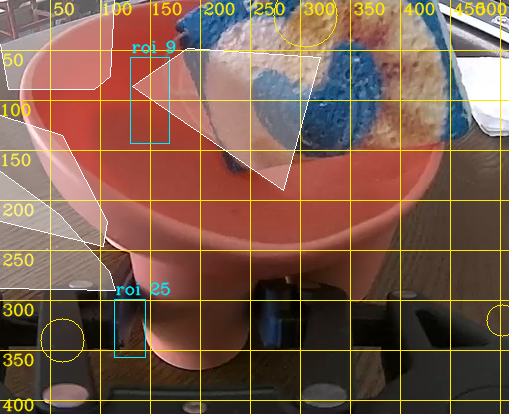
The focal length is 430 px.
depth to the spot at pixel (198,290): 10.1 centimetres
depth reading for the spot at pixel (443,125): 11.2 centimetres
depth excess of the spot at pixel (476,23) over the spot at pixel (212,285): 38.6 centimetres
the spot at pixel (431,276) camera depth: 17.9 centimetres
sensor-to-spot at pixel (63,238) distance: 17.8 centimetres
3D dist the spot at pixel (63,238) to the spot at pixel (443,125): 15.5 centimetres
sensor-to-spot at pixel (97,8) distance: 254.8 centimetres
